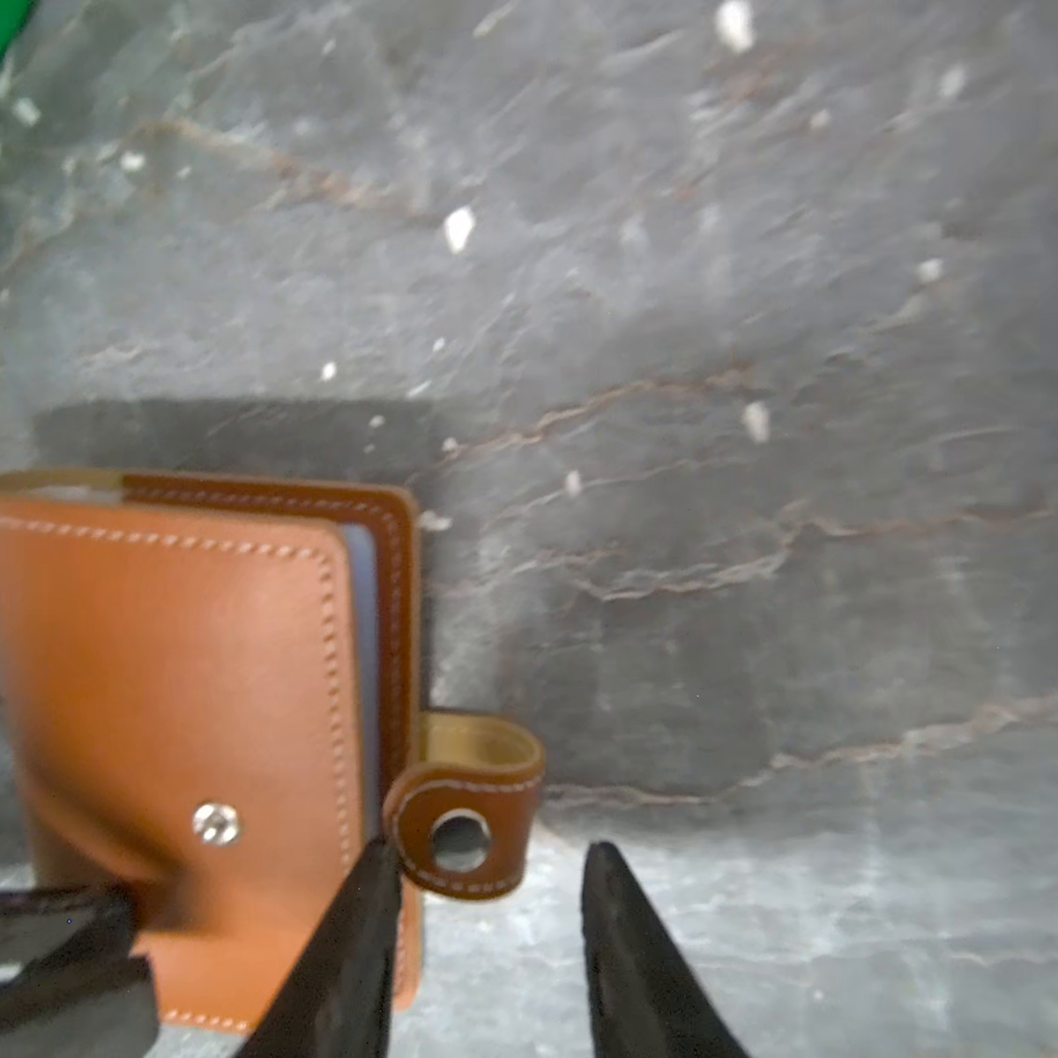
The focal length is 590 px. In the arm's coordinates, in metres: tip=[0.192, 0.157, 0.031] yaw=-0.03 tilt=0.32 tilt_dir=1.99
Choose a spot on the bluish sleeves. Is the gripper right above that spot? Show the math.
Bluish sleeves: at (361, 642)
Where the gripper would land: (491, 856)
Error right in the image ≈ -0.021 m
Error up in the image ≈ 0.033 m
Image right, in the arm's axes = (cos(yaw), sin(yaw)) = (cos(-0.03), sin(-0.03)) = (1.000, -0.030)
Image up, in the arm's axes = (-sin(yaw), cos(yaw)) = (0.030, 1.000)
Move = error right · image right + error up · image up = -0.021 · (1.000, -0.030) + 0.033 · (0.030, 1.000) = (-0.020, 0.034) m
New position = tip + move = (0.192, 0.157) + (-0.020, 0.034) = (0.172, 0.191) m
Distance to move = √((-0.020)² + 0.034²) = 0.039 m
Lined up (within 0.02 m)? 0.039 ≥ 0.02, so no
